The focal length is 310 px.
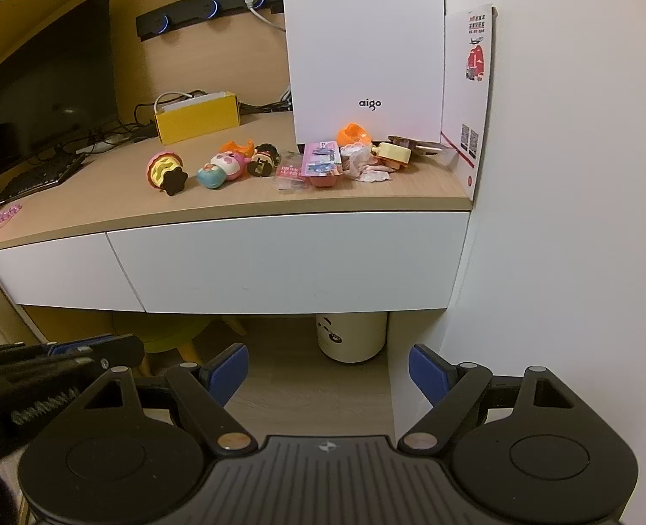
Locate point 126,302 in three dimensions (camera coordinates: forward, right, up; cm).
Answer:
(43.1, -30.8, -6.1)

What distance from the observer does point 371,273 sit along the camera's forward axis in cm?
37.8

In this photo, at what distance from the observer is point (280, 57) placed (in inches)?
27.42

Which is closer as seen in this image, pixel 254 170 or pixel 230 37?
pixel 254 170

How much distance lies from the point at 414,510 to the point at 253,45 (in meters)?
0.895

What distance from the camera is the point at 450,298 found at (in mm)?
395

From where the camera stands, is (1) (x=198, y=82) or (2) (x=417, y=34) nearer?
(2) (x=417, y=34)

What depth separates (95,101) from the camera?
2.154 feet

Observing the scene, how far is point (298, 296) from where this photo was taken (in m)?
0.404

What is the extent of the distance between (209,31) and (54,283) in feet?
2.315

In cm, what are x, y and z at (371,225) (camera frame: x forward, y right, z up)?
(34.1, 5.2, 4.0)

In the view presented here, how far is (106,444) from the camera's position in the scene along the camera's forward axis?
0.154 ft

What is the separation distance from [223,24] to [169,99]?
263 mm

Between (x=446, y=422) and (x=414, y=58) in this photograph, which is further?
(x=414, y=58)

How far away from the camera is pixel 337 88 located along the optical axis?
39.0 cm

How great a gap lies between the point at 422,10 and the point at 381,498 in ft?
1.541

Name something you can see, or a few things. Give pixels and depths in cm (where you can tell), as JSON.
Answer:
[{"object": "yellow box", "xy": [197, 117], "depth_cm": 61.1}, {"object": "white bin", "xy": [351, 337], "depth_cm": 97.8}, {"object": "white aigo box", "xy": [368, 64], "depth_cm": 36.5}, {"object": "yellow-pink cupcake toy", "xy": [165, 172], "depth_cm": 34.9}, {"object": "red-white card", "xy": [472, 98]}, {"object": "keyboard", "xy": [40, 176]}]

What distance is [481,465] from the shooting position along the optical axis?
4.6 centimetres
